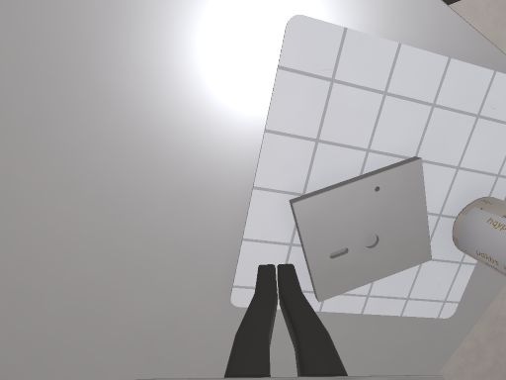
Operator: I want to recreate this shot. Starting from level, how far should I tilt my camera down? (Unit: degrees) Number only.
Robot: 71
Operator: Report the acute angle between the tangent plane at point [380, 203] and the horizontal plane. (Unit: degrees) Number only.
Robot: 0
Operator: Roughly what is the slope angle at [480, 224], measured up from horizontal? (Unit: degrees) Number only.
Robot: 90
